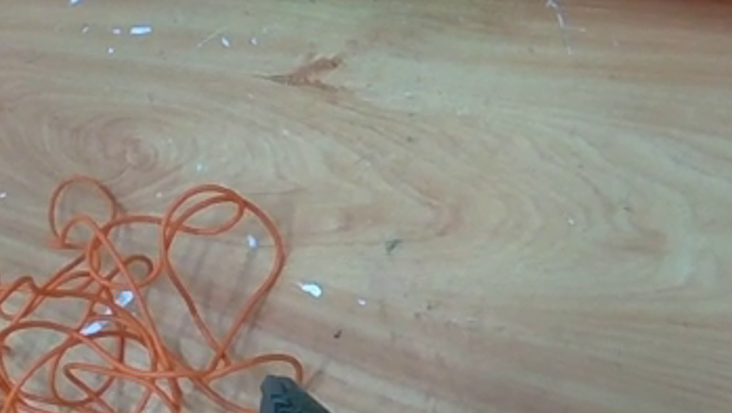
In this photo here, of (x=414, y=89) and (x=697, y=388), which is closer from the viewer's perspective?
(x=697, y=388)

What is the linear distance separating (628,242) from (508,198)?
0.103 feet

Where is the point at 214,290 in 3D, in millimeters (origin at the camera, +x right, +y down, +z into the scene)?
(-46, 25, 273)

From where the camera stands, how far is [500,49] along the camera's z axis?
10.67 inches

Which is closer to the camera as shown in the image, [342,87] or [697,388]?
[697,388]

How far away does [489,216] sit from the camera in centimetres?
25.3

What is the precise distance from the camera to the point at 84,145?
31.3 centimetres

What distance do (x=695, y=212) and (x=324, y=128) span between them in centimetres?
10.2

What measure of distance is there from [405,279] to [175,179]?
0.09 metres

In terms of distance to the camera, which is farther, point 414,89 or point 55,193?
point 55,193

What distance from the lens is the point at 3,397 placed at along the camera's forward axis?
11.21 inches

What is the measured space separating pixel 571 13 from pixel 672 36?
2.6cm

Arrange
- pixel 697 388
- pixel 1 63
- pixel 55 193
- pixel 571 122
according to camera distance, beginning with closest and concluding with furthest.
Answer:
1. pixel 697 388
2. pixel 571 122
3. pixel 55 193
4. pixel 1 63

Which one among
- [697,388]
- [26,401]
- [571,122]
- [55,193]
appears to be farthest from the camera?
[55,193]

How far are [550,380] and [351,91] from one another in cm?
10.5

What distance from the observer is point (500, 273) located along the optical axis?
246 mm

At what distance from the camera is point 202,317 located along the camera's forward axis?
10.66 inches

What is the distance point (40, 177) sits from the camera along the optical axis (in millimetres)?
315

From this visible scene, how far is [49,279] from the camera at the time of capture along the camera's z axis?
0.973 ft

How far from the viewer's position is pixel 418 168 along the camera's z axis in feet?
0.87

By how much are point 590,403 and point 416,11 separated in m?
0.13

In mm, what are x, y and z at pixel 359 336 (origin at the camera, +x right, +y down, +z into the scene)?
(-2, 36, 252)

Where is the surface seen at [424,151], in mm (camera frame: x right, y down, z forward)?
(15, -15, 267)
